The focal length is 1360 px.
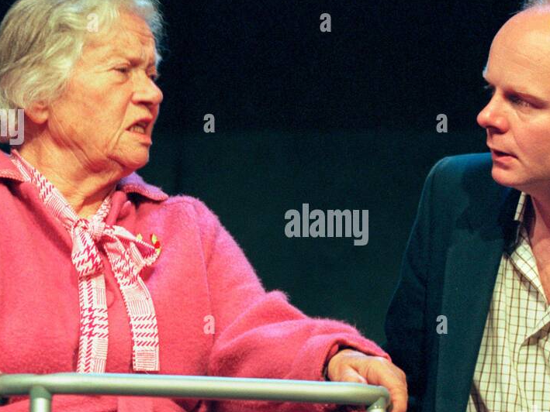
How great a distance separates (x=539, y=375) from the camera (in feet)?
7.90

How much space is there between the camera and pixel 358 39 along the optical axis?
311 centimetres

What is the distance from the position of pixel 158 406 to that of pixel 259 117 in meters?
1.10

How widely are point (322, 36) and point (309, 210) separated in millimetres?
406

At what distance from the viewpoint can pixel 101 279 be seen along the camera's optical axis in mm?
2224

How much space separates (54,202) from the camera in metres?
2.24

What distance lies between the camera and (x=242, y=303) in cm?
233

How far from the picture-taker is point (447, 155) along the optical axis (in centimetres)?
320

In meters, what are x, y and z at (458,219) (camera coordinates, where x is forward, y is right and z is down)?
(2.58, 0.35, 0.03)

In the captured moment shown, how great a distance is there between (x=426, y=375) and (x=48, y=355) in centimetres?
76

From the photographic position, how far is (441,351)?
2.45 metres

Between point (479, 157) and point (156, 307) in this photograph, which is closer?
point (156, 307)

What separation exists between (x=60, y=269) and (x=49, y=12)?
17.5 inches

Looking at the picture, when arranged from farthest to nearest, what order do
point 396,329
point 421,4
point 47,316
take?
point 421,4, point 396,329, point 47,316

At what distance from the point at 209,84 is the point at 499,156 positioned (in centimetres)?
89

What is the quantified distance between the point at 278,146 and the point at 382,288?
1.45 feet

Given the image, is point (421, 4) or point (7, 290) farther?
point (421, 4)

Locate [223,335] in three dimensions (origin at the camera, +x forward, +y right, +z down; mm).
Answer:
(2297, -87, 220)

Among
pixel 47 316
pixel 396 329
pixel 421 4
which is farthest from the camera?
pixel 421 4

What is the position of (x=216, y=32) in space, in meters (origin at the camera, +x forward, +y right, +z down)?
(3.09, -0.13, -0.39)

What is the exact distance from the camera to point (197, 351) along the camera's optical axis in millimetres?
2282

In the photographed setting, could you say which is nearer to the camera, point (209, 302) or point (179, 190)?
point (209, 302)

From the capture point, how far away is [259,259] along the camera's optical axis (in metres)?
3.25
